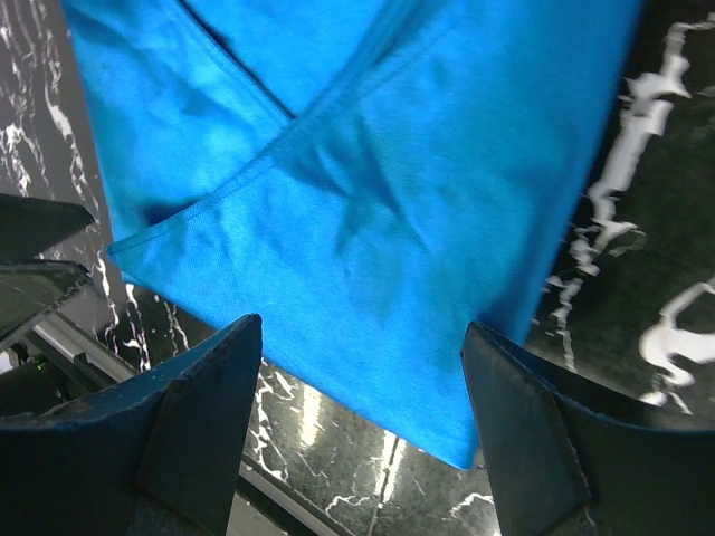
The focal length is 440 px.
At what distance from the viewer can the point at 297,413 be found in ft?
0.776

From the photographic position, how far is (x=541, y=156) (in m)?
0.123

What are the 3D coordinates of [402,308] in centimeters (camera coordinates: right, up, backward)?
(1.5, -1.3, -16.2)

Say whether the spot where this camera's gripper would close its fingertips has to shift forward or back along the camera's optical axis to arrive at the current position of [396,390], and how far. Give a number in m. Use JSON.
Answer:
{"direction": "forward", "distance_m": 0.023}

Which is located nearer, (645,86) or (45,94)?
(645,86)

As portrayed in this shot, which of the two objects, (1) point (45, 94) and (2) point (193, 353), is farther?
(1) point (45, 94)

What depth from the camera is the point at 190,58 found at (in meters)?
0.189

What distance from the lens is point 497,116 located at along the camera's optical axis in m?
0.126

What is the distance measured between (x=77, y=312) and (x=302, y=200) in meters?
0.290

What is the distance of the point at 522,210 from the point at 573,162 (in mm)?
19

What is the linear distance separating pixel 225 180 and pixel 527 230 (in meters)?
0.132

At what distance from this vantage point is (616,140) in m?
0.117

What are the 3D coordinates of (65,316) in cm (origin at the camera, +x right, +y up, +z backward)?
(-26.1, -3.9, -38.2)

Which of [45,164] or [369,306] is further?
[45,164]

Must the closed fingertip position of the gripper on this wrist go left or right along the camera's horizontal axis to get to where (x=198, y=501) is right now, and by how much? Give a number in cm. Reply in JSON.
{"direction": "left", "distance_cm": 3.4}

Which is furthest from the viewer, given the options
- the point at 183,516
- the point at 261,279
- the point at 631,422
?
the point at 261,279

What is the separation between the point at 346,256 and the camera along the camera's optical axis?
0.556 ft

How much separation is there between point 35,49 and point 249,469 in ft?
0.972

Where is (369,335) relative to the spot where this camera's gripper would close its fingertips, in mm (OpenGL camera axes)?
(5, -5, -24)

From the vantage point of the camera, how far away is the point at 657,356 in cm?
12.8

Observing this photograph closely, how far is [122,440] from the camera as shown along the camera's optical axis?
66 mm

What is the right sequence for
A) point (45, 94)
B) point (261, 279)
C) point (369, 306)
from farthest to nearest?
point (45, 94), point (261, 279), point (369, 306)

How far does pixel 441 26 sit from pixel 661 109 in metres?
0.064

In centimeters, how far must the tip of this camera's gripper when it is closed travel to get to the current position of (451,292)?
3.5

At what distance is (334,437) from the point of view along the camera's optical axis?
22.6 centimetres

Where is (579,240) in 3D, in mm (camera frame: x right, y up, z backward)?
(65, 10, -130)

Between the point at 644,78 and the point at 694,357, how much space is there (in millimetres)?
78
